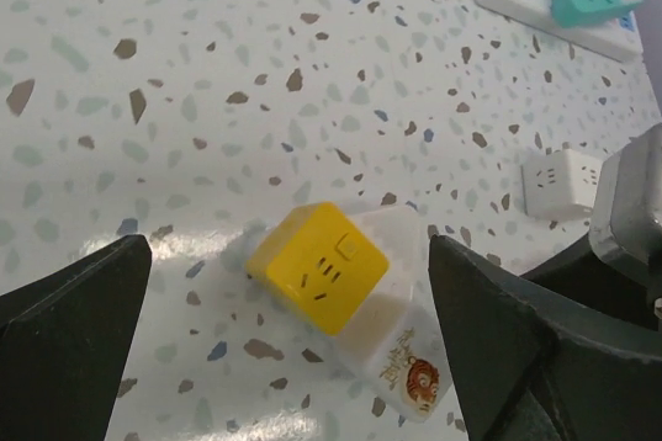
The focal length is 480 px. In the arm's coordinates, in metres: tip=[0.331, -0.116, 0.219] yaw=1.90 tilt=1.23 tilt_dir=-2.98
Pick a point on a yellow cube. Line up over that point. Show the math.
Yellow cube: at (314, 260)
Where the gripper would land: (162, 296)
Offset right in the image ≈ 0.069 m
Offset up in the image ≈ 0.017 m
Image right, in the arm's axes = (cos(yaw), sin(yaw)) = (cos(1.90), sin(1.90)) = (-0.323, 0.946)
Image up, in the arm's axes = (-sin(yaw), cos(yaw)) = (-0.946, -0.323)
Move = offset right × image right + offset up × image up = 0.069 × (-0.323, 0.946) + 0.017 × (-0.946, -0.323) = (-0.038, 0.060) m
Target = tip + move = (0.331, -0.116) + (-0.038, 0.060) = (0.293, -0.056) m
Length of the move = √((-0.038)² + 0.060²) = 0.071 m
Lined up already (within 0.02 m)? 0.071 ≥ 0.02, so no
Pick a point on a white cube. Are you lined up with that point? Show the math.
White cube: at (561, 179)
Where the gripper would land: (162, 296)
Offset right in the image ≈ 0.371 m
Offset up in the image ≈ 0.126 m
Image right, in the arm's axes = (cos(yaw), sin(yaw)) = (cos(1.90), sin(1.90)) = (-0.323, 0.946)
Image up, in the arm's axes = (-sin(yaw), cos(yaw)) = (-0.946, -0.323)
Move = offset right × image right + offset up × image up = 0.371 × (-0.323, 0.946) + 0.126 × (-0.946, -0.323) = (-0.239, 0.310) m
Target = tip + move = (0.331, -0.116) + (-0.239, 0.310) = (0.092, 0.194) m
Length of the move = √((-0.239)² + 0.310²) = 0.391 m
Lined up (within 0.02 m)? 0.391 ≥ 0.02, so no
